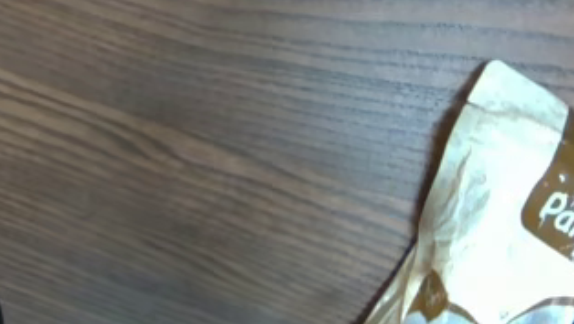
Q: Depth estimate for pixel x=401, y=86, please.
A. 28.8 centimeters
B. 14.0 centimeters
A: A.
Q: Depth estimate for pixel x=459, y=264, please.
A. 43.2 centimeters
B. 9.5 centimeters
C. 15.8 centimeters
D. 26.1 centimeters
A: D.
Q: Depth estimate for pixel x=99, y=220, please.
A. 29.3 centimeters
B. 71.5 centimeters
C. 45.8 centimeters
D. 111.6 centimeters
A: A.
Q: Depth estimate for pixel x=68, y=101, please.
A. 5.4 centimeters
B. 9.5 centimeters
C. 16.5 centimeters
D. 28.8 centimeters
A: D.
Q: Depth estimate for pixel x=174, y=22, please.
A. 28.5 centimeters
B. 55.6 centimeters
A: A.
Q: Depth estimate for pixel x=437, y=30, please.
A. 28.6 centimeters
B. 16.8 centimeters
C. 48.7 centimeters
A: A.
